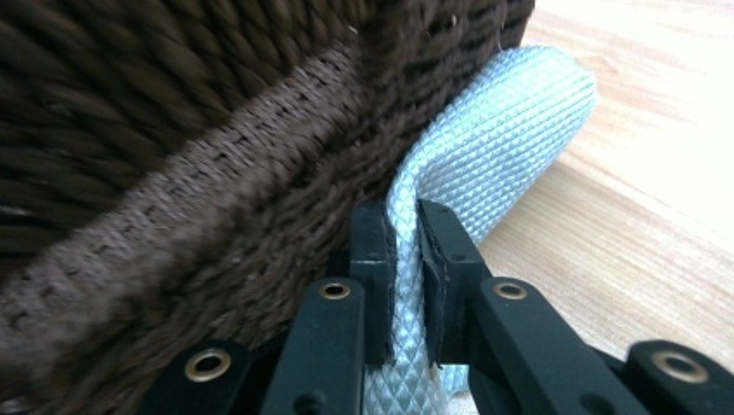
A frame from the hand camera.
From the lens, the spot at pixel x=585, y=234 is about 14.7 centimeters away.
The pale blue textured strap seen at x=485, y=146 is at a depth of 11.2 centimeters.
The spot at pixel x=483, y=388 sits 6.9 centimeters from the camera.
